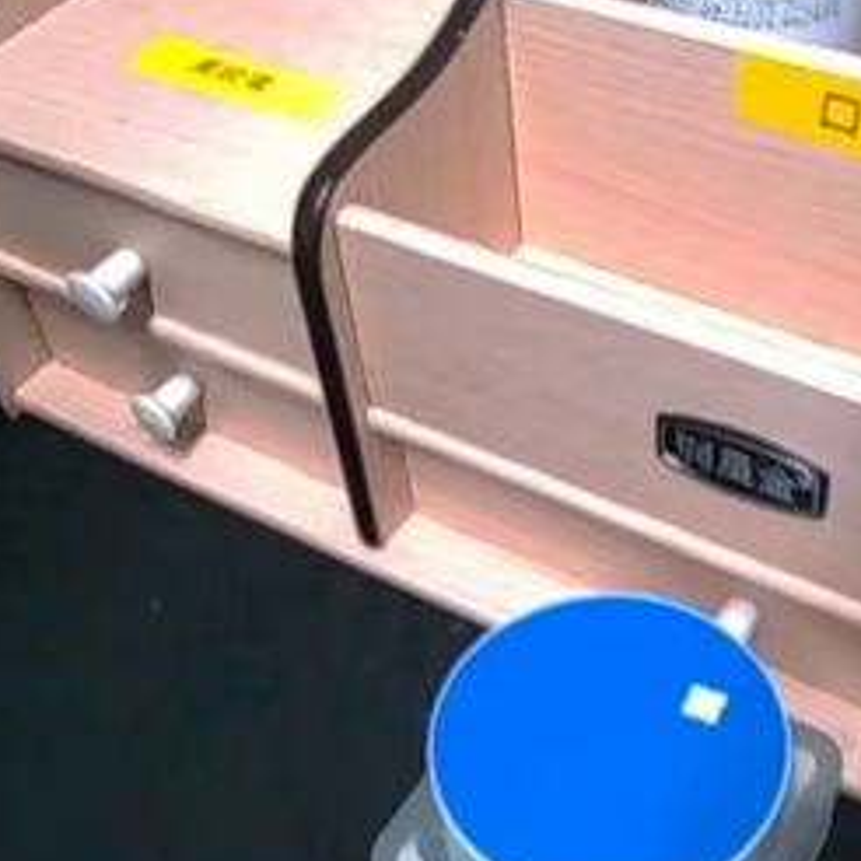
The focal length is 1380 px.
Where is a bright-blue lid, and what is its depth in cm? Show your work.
Location: (607, 736)
Opposite edges: (428, 749), (789, 749)
Size in the image = 789 - 428 = 361 px
Actual size ≈ 5.2 cm
Depth = focal length · actual size / size in the image = 1380 · 5.2 / 361 = 19.9 cm
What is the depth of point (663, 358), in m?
0.21
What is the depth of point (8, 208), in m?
0.29
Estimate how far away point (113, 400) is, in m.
0.33
